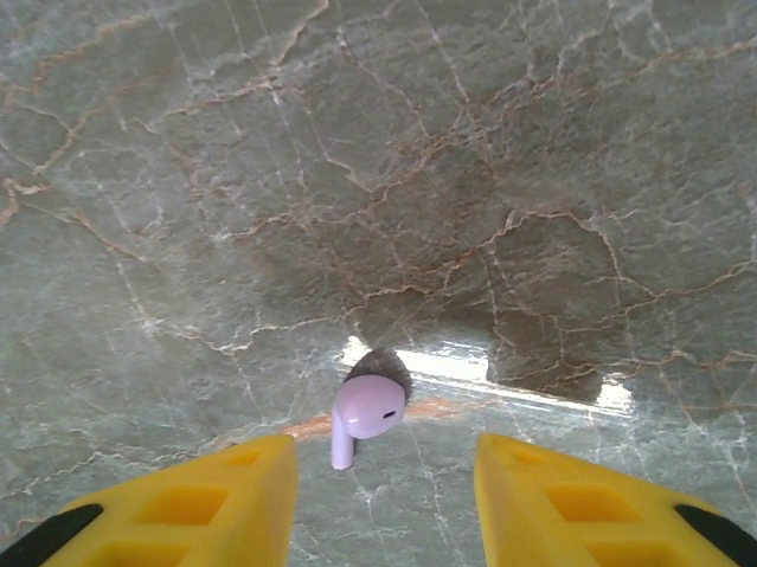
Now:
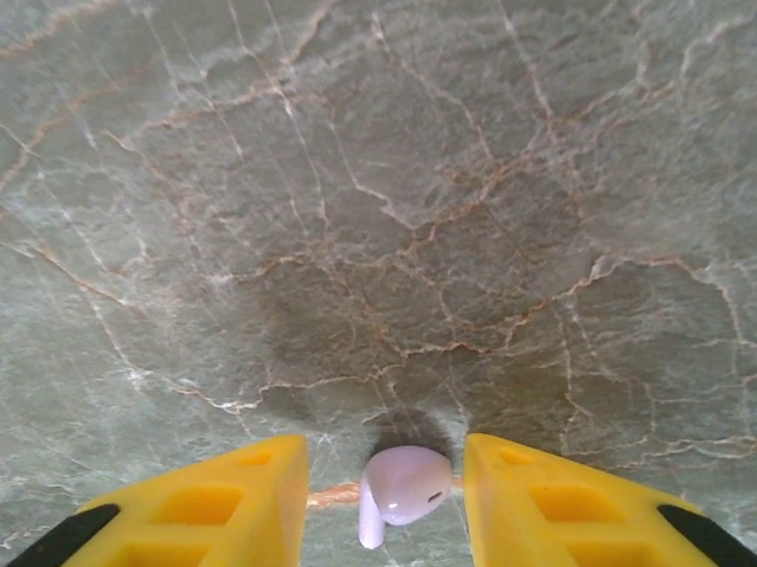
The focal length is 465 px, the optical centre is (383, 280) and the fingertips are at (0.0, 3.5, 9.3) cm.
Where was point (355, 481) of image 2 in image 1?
[328, 412]
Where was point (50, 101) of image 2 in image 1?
[93, 94]
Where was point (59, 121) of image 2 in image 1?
[99, 110]
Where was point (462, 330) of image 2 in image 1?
[410, 275]
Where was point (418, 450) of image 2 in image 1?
[379, 380]
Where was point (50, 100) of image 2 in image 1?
[93, 93]
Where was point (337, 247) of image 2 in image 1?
[312, 208]
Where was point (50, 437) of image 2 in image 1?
[73, 384]
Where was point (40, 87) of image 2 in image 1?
[86, 83]
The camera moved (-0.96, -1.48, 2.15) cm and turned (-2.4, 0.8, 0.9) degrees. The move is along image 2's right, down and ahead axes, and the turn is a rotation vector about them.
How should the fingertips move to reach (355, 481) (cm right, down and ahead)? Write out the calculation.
Match in image 1: (328, 412)
Lens distortion: small
Without the rotation = (328, 412) rotated by (2.4, -0.8, -0.9) degrees = (324, 392)
Disparity in y = 392 - 481 = -89 px
Pixels from centre = 392 - 280 = 112 px
Depth = (focal length * move down - pixels from centre * move ahead) / disparity = (465 * (-1.48) - 112 * 2.15) / (-89) = (-688.2 - 240.8) / (-89) = -929 / (-89) = 10.4 cm
Right of the camera = (x - centre x) * depth / focal length = (355 - 383) * 10.4 / 465 = -0.6 cm
Down from the camera = (y - centre y) * depth / focal length = (481 - 280) * 10.4 / 465 = 4.5 cm
From the fingertips = (right, down, depth) - fingertips = (-0.6, 4.5, 10.4) - (0.0, 3.5, 9.3) = (-0.6, 1.0, 1.1) cm
Would the fingertips close on that exact spot? maybe
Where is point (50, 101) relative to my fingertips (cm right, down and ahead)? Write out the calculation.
Match in image 1: (93, 94)
Lens distortion: small
Without the rotation = (93, 94) rotated by (2.4, -0.8, -0.9) degrees = (75, 74)
Disparity in y = 74 - 101 = -27 px
Pixels from centre = 74 - 280 = -206 px
Depth = (focal length * move down - pixels from centre * move ahead) / disparity = (465 * (-1.48) - (-206) * 2.15) / (-27) = (-688.2 - (-442.9)) / (-27) = -245.3 / (-27) = 9.1 cm
Right of the camera = (x - centre x) * depth / focal length = (50 - 383) * 9.1 / 465 = -6.5 cm
Down from the camera = (y - centre y) * depth / focal length = (101 - 280) * 9.1 / 465 = -3.5 cm
From the fingertips = (right, down, depth) - fingertips = (-6.5, -3.5, 9.1) - (0.0, 3.5, 9.3) = (-6.5, -7.0, -0.2) cm
Would the fingertips close on that exact spot? no
